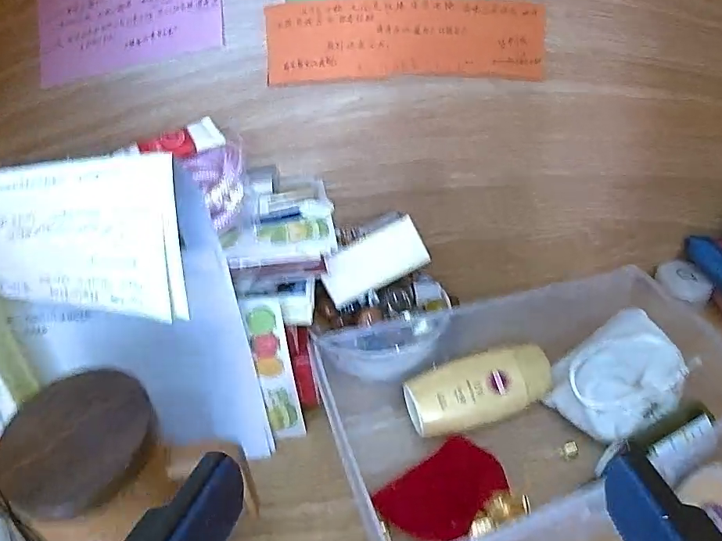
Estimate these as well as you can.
1. Say how far the white pouch at [623, 378] is from the gold sunscreen bottle at [479, 388]. [cm] Return JSON.
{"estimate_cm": 9.8}
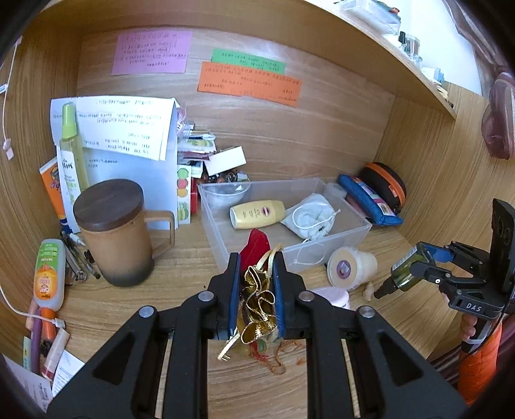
2. Say how far the cream bottle at [254, 214] is from the small bowl at [228, 195]. [cm] Return JSON.
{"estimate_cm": 5.7}
